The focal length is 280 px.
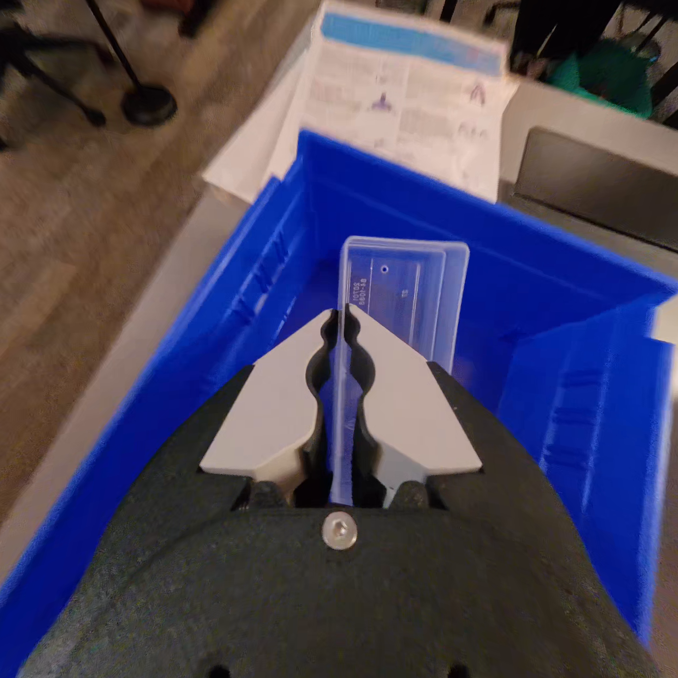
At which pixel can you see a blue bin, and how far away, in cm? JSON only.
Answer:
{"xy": [422, 227], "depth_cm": 17.4}

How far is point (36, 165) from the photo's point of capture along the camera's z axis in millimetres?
1240

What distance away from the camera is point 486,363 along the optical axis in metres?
0.229

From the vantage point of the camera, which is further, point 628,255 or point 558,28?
point 558,28

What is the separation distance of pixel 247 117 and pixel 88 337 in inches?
48.45

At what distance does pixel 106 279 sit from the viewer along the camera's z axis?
1.125 meters

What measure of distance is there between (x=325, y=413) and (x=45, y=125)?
6.570 feet

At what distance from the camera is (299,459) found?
0.227ft

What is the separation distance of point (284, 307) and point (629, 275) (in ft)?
0.673

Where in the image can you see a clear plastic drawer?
(407, 293)

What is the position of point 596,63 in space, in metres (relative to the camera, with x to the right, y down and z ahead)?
(1.245, -1.332, 1.377)

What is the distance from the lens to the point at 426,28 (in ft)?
1.090

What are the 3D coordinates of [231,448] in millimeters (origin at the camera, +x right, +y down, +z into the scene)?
(-26, 26, 69)

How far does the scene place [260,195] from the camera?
5.52 inches

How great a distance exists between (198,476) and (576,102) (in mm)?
493

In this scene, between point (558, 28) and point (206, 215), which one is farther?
point (558, 28)

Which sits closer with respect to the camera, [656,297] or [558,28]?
[656,297]

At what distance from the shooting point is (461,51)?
32.7 centimetres

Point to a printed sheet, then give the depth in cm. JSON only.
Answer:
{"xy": [403, 110], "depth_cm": 29.6}

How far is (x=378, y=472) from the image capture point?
0.234 ft
